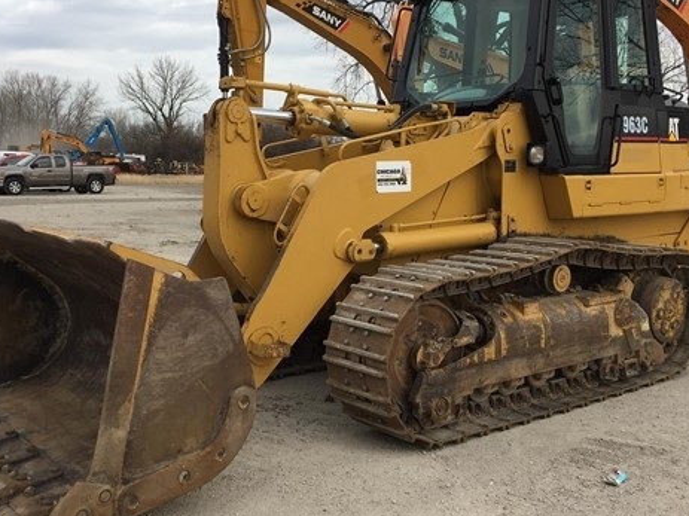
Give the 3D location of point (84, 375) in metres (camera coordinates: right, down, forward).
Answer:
(-1.51, 0.68, 4.68)

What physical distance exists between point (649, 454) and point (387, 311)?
5.50 ft

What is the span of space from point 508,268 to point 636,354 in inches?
65.4

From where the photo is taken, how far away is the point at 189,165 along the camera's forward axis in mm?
51973

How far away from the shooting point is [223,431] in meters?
3.65

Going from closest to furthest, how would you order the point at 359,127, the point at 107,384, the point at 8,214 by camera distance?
the point at 107,384 → the point at 359,127 → the point at 8,214

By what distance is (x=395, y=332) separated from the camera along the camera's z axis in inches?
167

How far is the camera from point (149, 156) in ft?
181

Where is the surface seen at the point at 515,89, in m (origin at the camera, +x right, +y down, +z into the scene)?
(1.14, -1.12, 5.41)

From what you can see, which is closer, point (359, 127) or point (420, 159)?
point (420, 159)

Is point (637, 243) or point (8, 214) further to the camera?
point (8, 214)

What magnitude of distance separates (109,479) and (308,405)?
213 cm

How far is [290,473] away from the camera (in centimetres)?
419

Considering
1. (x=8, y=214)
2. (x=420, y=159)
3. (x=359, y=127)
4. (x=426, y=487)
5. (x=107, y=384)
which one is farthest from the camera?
(x=8, y=214)

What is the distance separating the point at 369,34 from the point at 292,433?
15.7ft

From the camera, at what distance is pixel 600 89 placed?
5.82 m

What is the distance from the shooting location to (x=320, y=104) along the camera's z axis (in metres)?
5.69

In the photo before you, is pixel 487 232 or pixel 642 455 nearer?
pixel 642 455

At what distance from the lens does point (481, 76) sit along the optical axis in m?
5.75

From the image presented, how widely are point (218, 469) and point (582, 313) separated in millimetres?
2784

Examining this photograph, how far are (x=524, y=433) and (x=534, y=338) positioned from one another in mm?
590

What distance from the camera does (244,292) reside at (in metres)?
4.93

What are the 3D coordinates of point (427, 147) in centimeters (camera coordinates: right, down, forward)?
(51, -68, 501)
